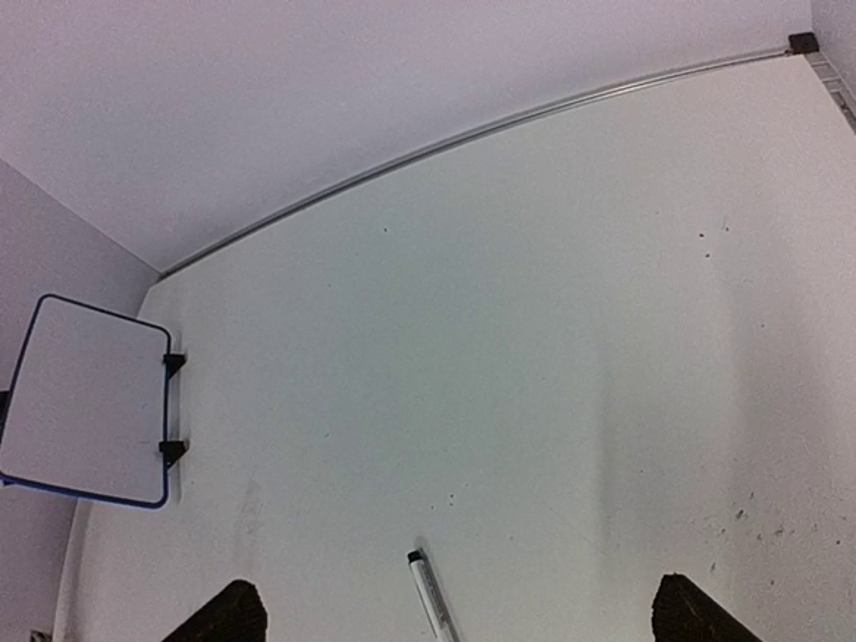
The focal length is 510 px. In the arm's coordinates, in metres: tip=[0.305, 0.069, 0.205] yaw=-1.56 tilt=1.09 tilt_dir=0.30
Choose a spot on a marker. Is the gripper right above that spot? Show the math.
Marker: at (435, 601)
Where the gripper would land: (639, 613)
Offset right in the image ≈ -0.136 m
Offset up in the image ≈ 0.017 m
Image right, in the arm's axes = (cos(yaw), sin(yaw)) = (cos(-1.56), sin(-1.56)) = (0.011, -1.000)
Image up, in the arm's axes = (-sin(yaw), cos(yaw)) = (1.000, 0.011)
Move = offset right · image right + offset up · image up = -0.136 · (0.011, -1.000) + 0.017 · (1.000, 0.011) = (0.016, 0.136) m
New position = tip + move = (0.305, 0.069) + (0.016, 0.136) = (0.321, 0.205) m
Distance to move = √(0.016² + 0.136²) = 0.137 m
Lined up (within 0.02 m)? 0.137 ≥ 0.02, so no
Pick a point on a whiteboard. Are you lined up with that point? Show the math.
Whiteboard: at (598, 351)
Where the gripper would land: (639, 613)
Offset right in the image ≈ -0.005 m
Offset up in the image ≈ 0.175 m
Image right, in the arm's axes = (cos(yaw), sin(yaw)) = (cos(-1.56), sin(-1.56)) = (0.011, -1.000)
Image up, in the arm's axes = (-sin(yaw), cos(yaw)) = (1.000, 0.011)
Move = offset right · image right + offset up · image up = -0.005 · (0.011, -1.000) + 0.175 · (1.000, 0.011) = (0.175, 0.007) m
New position = tip + move = (0.305, 0.069) + (0.175, 0.007) = (0.480, 0.076) m
Distance to move = √(0.175² + 0.007²) = 0.175 m
Lined up (within 0.02 m)? 0.175 ≥ 0.02, so no
